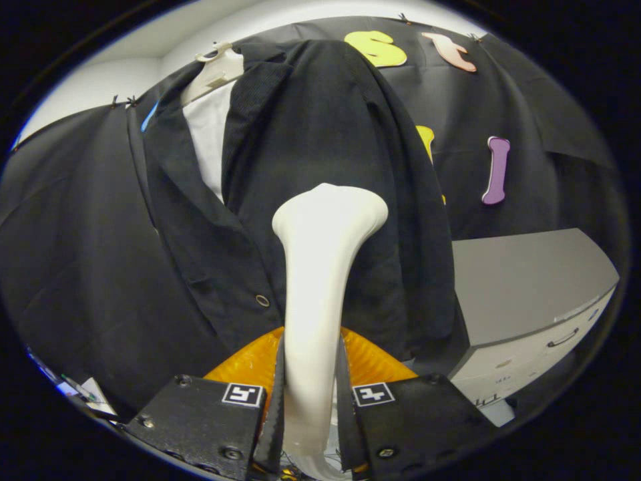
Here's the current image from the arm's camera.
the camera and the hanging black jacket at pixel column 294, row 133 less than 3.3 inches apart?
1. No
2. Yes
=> 1
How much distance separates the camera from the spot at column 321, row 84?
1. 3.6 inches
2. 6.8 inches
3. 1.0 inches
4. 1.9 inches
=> 2
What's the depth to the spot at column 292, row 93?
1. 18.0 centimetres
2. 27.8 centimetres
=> 1
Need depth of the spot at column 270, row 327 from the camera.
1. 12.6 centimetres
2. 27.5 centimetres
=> 2
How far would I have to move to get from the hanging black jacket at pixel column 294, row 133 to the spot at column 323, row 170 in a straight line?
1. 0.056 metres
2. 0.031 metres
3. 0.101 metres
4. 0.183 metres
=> 1
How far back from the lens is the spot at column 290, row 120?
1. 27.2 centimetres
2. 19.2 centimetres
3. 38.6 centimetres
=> 2
